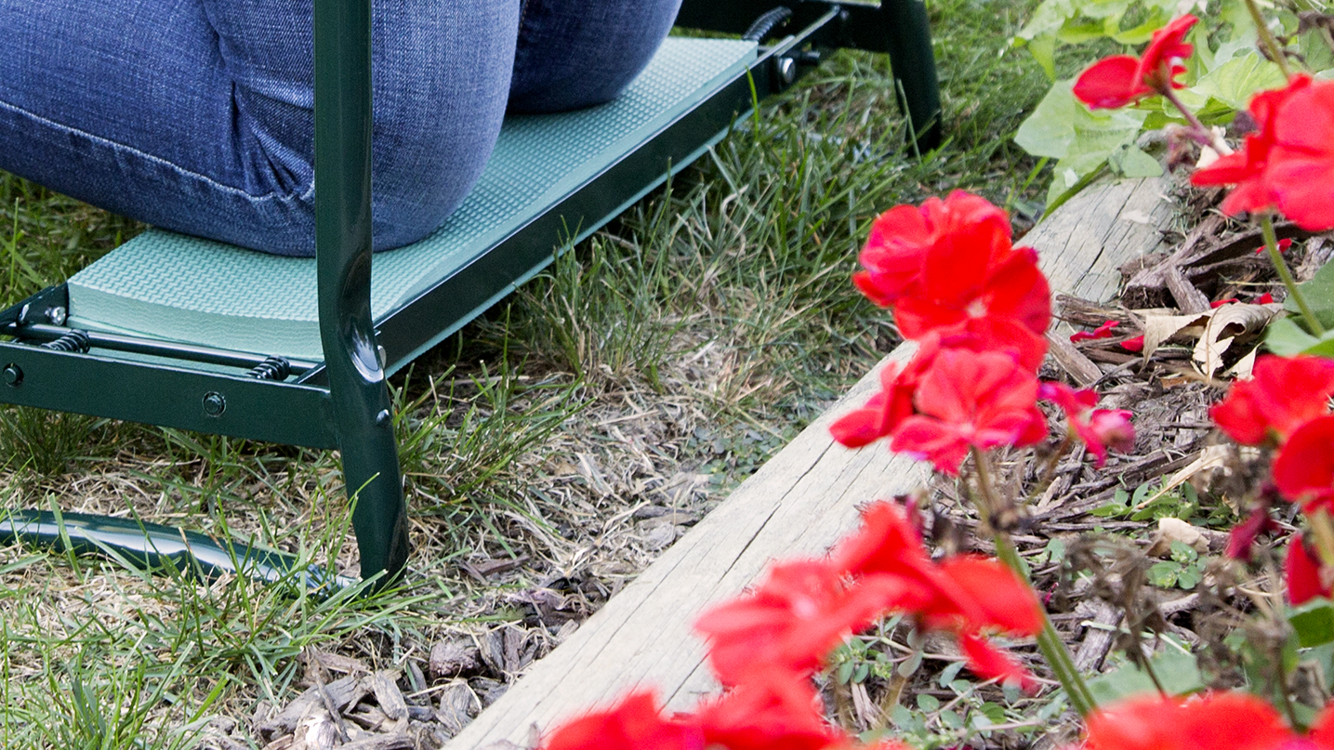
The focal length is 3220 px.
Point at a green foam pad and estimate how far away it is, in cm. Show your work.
Position in the image: (486, 215)
Endpoints: (85, 326), (754, 59)
Size in the image = sqrt((754 - 85)^2 + (326 - 59)^2) = 720 px
Physical size: about 32.1 cm
Depth = focal length * physical size / size in the image = 3220 * 32.1 / 720 = 143.6 cm
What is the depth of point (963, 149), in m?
1.68
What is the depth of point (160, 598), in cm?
132.7
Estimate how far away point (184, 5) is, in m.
1.43
